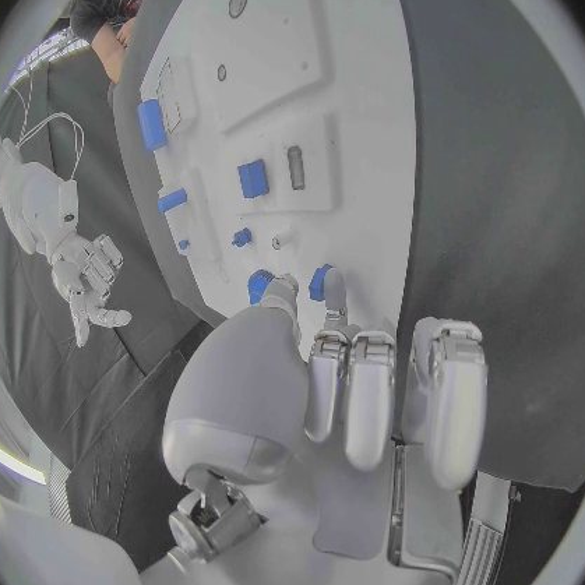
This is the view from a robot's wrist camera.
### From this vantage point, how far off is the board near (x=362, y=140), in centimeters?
10.1 centimeters

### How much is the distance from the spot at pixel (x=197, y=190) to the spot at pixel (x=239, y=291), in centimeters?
12.9 centimeters

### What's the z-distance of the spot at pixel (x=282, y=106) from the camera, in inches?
4.6 inches

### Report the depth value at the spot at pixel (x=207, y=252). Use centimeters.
26.4 centimeters

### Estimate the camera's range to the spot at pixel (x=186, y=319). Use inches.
51.4 inches

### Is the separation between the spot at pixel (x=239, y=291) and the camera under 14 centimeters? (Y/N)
N

